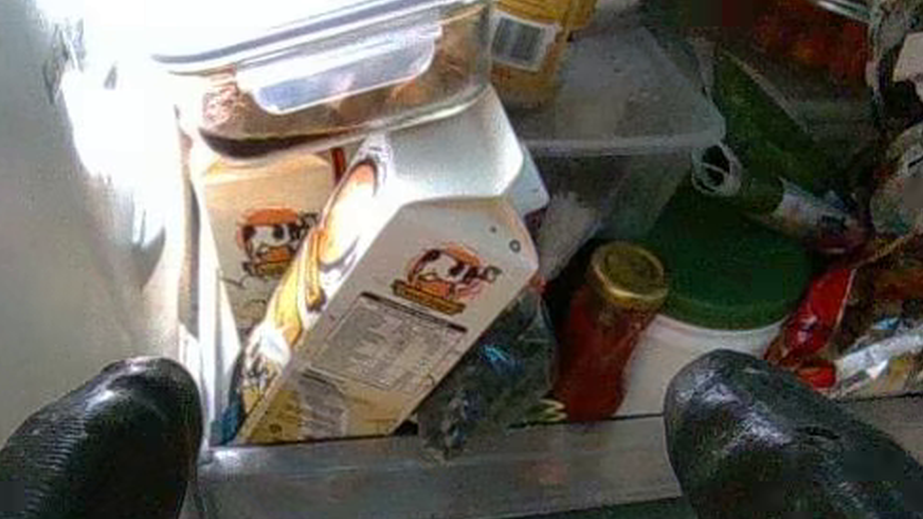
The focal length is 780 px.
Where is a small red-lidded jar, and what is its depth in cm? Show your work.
Pixel: (609, 321)
Edge pixels: (566, 316), (637, 345)
Apparent size = sqrt((637 - 566)^2 + (345 - 316)^2) = 77 px
Actual size: about 3.8 cm
Distance = focal length * actual size / apparent size = 780 * 3.8 / 77 = 38.5 cm
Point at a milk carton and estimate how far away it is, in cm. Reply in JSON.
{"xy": [378, 294], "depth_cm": 31.4}
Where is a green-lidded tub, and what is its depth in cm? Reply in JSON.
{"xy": [751, 275], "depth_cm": 38.0}
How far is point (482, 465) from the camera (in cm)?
42.3
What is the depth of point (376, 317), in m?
0.32
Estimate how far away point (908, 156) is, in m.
0.37
